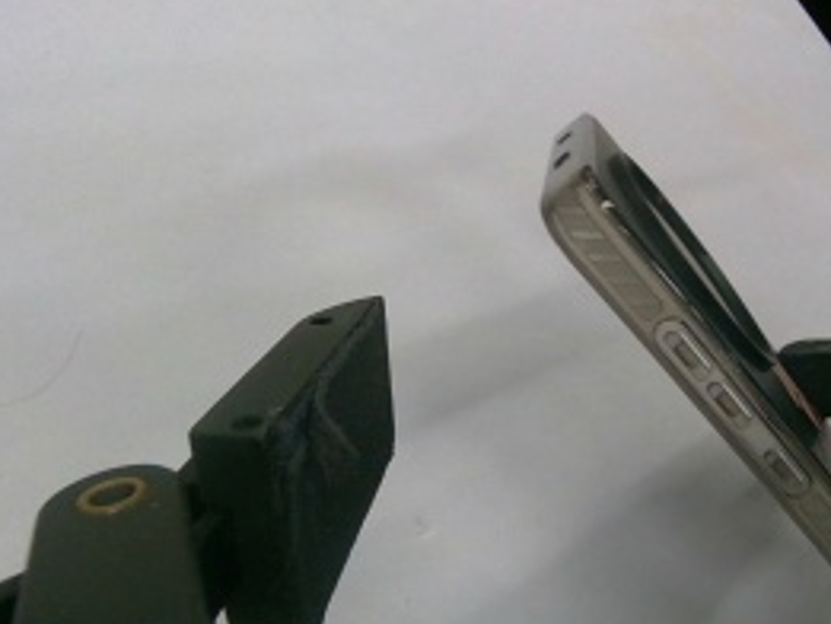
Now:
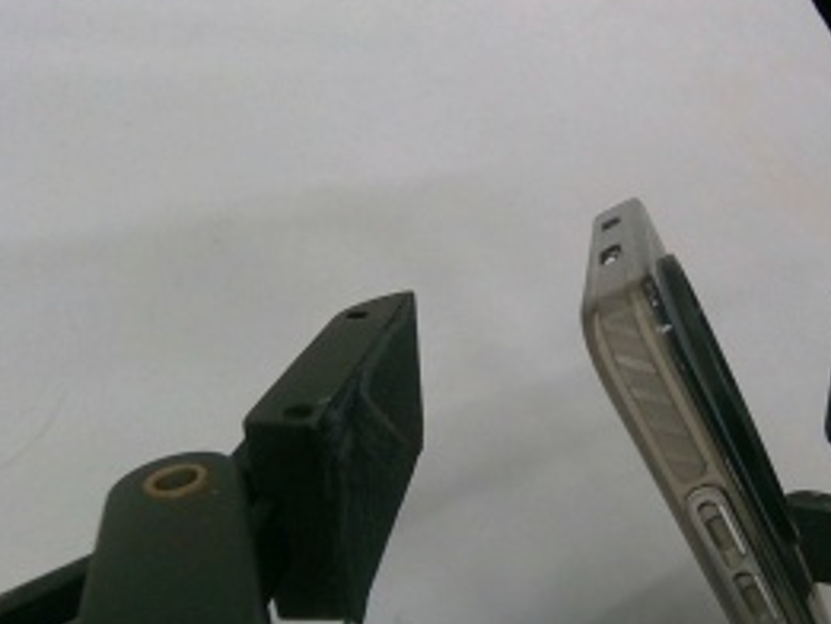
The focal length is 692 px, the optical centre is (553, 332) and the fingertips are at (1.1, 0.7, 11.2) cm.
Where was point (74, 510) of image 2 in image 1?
[103, 431]
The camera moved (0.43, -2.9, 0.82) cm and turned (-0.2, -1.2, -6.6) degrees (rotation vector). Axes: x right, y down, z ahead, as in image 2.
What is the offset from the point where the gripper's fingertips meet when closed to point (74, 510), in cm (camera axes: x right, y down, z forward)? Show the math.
Match in image 1: (103, 431)
Lens distortion: small
Corrected for the turn = (103, 431) rotated by (0.2, 1.2, 6.6) degrees = (115, 376)
Parallax in y = 376 - 510 = -134 px
Pixels from centre = 376 - 332 = 44 px
Depth = (focal length · move down - pixels from centre · move ahead) / parallax = (692 · (-2.9) - 44 · 0.82) / (-134) = (-2006.8 - 36.08) / (-134) = -2042.88 / (-134) = 15.2 cm
Right of the camera = (x - centre x) · depth / focal length = (74 - 553) · 15.2 / 692 = -10.5 cm
Down from the camera = (y - centre y) · depth / focal length = (510 - 332) · 15.2 / 692 = 3.9 cm
Offset = (right, down, depth) - fingertips = (-10.5, 3.9, 15.2) - (1.1, 0.7, 11.2) = (-11.6, 3.2, 4.0) cm
Would the fingertips close on that exact spot? no
